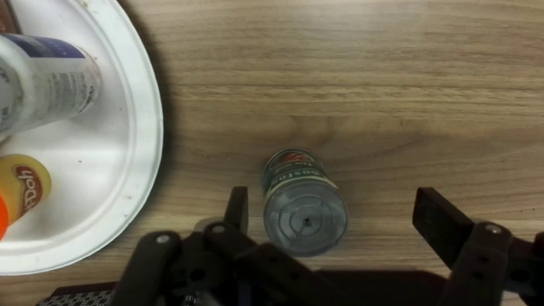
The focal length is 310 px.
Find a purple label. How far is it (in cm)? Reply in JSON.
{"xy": [40, 47], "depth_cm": 15.1}
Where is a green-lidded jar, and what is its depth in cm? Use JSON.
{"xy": [304, 208], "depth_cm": 16.1}
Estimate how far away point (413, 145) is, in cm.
22.1
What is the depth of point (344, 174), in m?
0.225
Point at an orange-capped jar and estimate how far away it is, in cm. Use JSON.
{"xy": [25, 179], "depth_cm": 19.0}
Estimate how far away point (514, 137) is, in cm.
22.3
